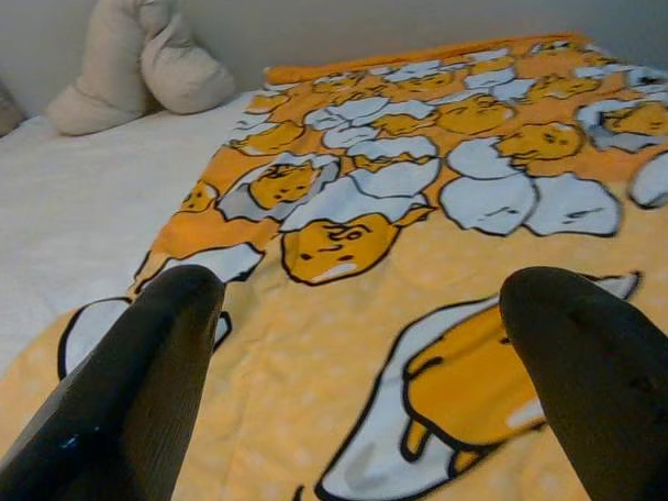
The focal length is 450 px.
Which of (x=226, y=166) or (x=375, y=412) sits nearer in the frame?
(x=375, y=412)

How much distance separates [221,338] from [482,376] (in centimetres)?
20.4

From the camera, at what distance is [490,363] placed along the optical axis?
12.03 inches

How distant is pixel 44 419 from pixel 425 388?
27.1 centimetres

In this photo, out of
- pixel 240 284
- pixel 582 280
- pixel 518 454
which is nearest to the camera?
pixel 582 280

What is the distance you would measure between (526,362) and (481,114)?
2.244 ft

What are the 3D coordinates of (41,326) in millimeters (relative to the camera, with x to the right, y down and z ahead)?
(-302, 79, 458)

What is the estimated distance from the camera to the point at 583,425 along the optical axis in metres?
0.078

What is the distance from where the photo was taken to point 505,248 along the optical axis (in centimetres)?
41.4

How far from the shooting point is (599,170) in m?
0.499

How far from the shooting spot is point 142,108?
110.6 cm

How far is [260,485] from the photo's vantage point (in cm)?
26.3

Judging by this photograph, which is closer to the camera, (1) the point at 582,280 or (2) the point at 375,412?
(1) the point at 582,280

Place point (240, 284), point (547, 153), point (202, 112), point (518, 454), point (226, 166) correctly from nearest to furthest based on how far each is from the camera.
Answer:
point (518, 454)
point (240, 284)
point (547, 153)
point (226, 166)
point (202, 112)

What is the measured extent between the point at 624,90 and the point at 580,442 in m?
0.774

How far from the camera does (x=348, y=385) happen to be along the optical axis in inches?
12.34

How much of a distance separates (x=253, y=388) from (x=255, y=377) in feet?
0.034

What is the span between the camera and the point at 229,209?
1.892 ft

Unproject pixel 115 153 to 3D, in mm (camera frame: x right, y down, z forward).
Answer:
(-437, -195, 888)

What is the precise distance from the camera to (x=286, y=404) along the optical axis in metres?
0.307

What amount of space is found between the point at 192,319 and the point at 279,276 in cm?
35.1

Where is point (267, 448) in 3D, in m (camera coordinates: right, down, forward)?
(-0.042, 0.125, 0.282)

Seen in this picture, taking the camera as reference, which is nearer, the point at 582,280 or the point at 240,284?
the point at 582,280
